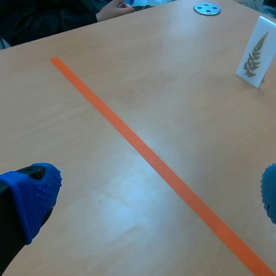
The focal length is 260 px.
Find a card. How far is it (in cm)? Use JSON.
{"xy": [260, 52], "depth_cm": 46.9}
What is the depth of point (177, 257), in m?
0.300
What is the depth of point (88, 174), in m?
0.366
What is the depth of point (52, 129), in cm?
41.6
